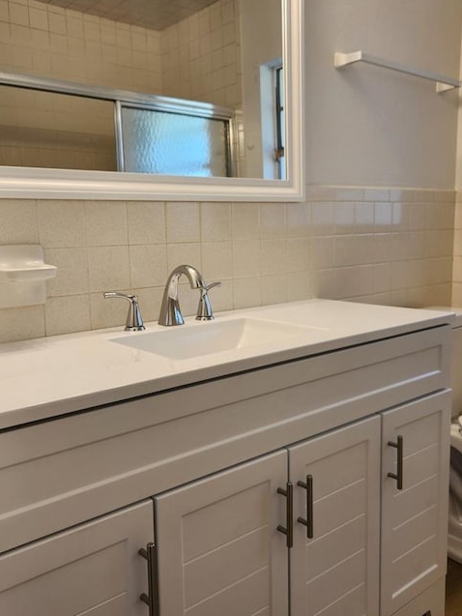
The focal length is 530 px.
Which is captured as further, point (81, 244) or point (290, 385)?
point (81, 244)

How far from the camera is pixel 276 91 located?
156cm

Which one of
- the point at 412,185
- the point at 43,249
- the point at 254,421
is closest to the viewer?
the point at 254,421

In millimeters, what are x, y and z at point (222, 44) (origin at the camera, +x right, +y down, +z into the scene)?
(-23, -730, 1464)

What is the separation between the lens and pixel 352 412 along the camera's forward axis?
1.18m

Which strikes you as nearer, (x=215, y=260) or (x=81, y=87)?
(x=81, y=87)

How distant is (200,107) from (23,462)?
105 centimetres

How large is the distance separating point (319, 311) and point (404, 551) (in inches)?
25.4

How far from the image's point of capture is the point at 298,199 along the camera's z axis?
162 centimetres

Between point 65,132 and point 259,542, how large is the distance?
963 millimetres

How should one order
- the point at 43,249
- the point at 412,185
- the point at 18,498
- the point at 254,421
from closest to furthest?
the point at 18,498
the point at 254,421
the point at 43,249
the point at 412,185

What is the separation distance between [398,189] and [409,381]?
0.91 metres

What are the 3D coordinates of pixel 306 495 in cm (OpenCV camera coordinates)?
(15, 38, 108)

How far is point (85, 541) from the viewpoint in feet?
2.61

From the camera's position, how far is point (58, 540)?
77cm

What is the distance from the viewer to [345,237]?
180cm

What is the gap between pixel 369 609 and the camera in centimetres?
129

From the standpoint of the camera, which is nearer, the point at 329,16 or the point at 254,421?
the point at 254,421

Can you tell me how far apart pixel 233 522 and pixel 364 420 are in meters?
0.40

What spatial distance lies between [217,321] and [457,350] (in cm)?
99

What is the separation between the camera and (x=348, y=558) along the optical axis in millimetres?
1215

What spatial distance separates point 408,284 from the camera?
6.73 ft

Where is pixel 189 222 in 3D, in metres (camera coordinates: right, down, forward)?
(-0.11, -0.23, 1.41)
